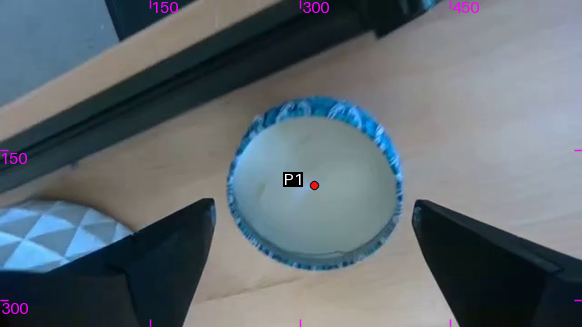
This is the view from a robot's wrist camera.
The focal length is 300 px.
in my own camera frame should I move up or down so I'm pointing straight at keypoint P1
Up

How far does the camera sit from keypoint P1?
10.3 cm

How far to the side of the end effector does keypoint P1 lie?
0.2 cm left

